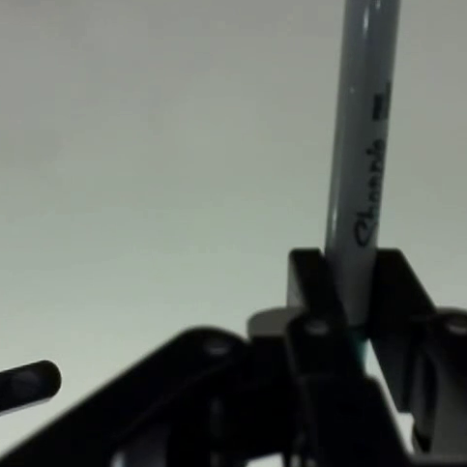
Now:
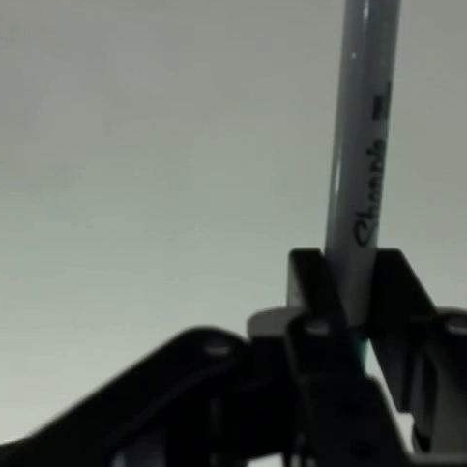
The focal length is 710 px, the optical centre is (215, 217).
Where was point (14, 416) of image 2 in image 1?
hidden
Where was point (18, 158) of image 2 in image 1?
[2, 129]
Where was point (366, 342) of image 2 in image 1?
on the gripper
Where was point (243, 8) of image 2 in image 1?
out of view
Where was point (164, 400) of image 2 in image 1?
on the gripper
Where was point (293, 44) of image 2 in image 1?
out of view
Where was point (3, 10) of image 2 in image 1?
out of view
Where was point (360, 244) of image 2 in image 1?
on the gripper
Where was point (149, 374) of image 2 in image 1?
on the gripper
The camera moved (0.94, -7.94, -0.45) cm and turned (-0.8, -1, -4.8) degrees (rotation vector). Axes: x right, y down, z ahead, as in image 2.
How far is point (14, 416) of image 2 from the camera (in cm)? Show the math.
In image 1: hidden, so can't triangulate
Depth ~ 116.2 cm
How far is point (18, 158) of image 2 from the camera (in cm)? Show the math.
In image 1: (2, 129)
Lens distortion: small
With the camera's turn undone = (2, 129) rotated by (0.8, 1, 4.8) degrees = (23, 102)
Shift in y = 102 - 158 = -56 px
Pixels from centre = 102 - 217 = -115 px
Depth = (focal length * move down - pixels from centre * move ahead) / shift = (710 * (-7.94) - (-115) * (-0.45)) / (-56) = (-5637.4 - 51.75) / (-56) = -5689.15 / (-56) = 101.6 cm
